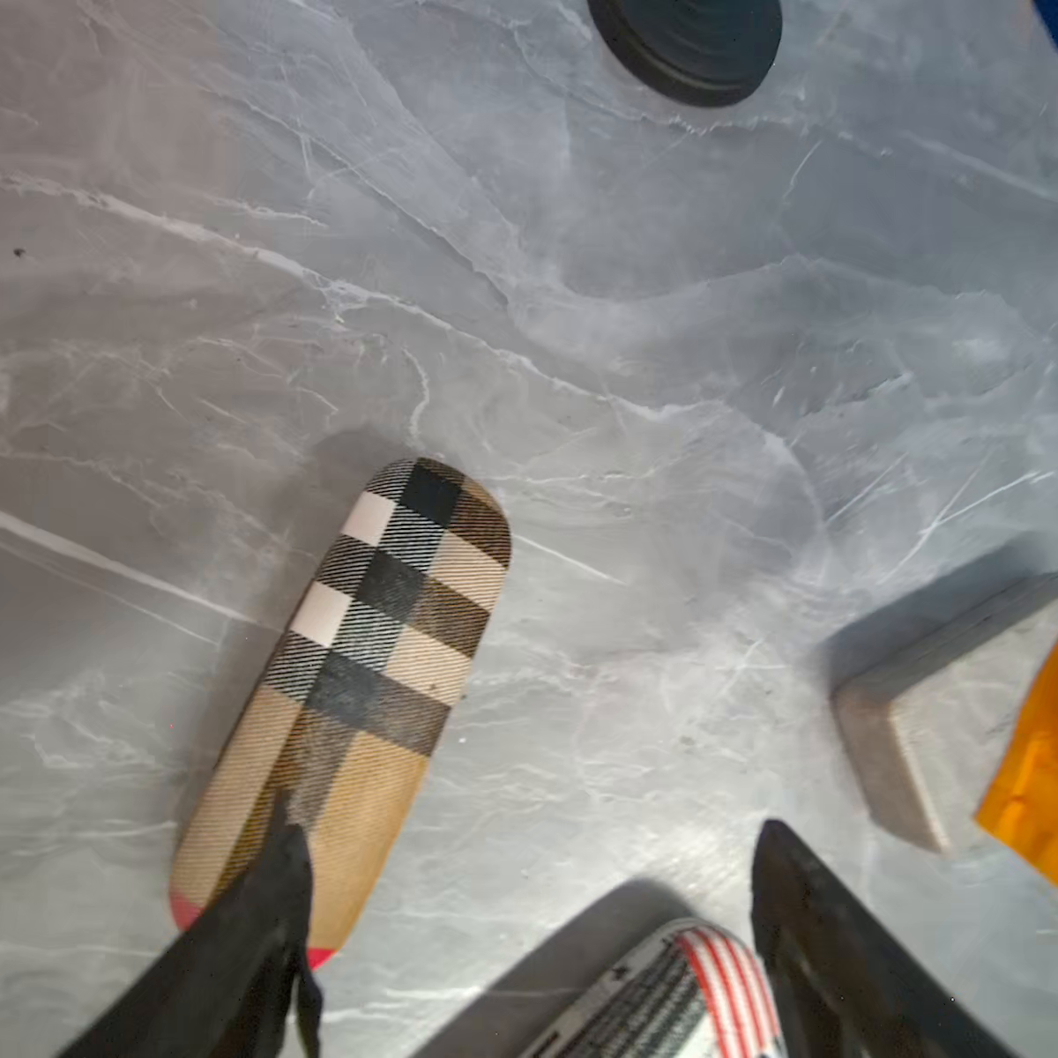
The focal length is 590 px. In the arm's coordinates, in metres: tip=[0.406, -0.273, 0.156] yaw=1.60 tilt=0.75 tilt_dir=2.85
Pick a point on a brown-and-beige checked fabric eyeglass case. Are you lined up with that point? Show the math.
Brown-and-beige checked fabric eyeglass case: pixel (359, 689)
Going straight down, the gripper lands at: (433, 749)
Gap right in the image ≈ -0.028 m
Gap up in the image ≈ 0.022 m
Image right, in the arm's axes = (cos(yaw), sin(yaw)) = (cos(1.60), sin(1.60)) = (-0.029, 1.000)
Image up, in the arm's axes = (-sin(yaw), cos(yaw)) = (-1.000, -0.029)
Move = gap right × image right + gap up × image up = -0.028 × (-0.029, 1.000) + 0.022 × (-1.000, -0.029) = (-0.021, -0.029) m
Goal = tip + move = (0.406, -0.273) + (-0.021, -0.029) = (0.385, -0.302) m
Distance to move = √((-0.021)² + (-0.029)²) = 0.036 m
Lined up (within 0.02 m)? 0.036 ≥ 0.02, so no
